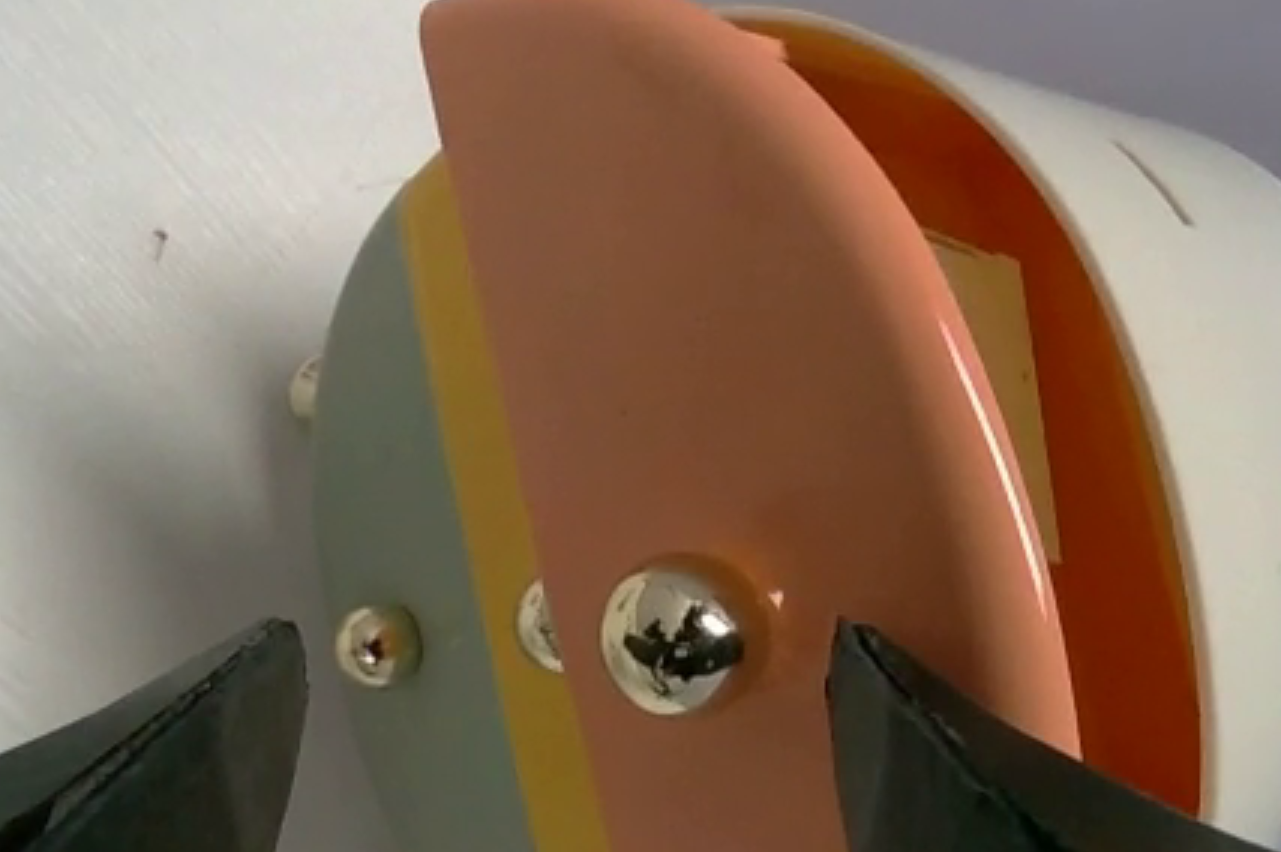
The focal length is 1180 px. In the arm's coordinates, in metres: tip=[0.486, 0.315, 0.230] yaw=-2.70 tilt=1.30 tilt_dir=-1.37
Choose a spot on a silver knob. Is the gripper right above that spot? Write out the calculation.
Silver knob: at (667, 634)
Going straight down, the gripper lands at: (52, 774)
Gap right in the image ≈ 0.013 m
Gap up in the image ≈ 0.003 m
Image right, in the arm's axes = (cos(yaw), sin(yaw)) = (cos(-2.70), sin(-2.70)) = (-0.904, -0.427)
Image up, in the arm's axes = (-sin(yaw), cos(yaw)) = (0.427, -0.904)
Move = gap right × image right + gap up × image up = 0.013 × (-0.904, -0.427) + 0.003 × (0.427, -0.904) = (-0.010, -0.008) m
New position = tip + move = (0.486, 0.315) + (-0.010, -0.008) = (0.476, 0.307) m
Distance to move = √((-0.010)² + (-0.008)²) = 0.013 m
Lined up (within 0.02 m)? 0.013 < 0.02, so yes
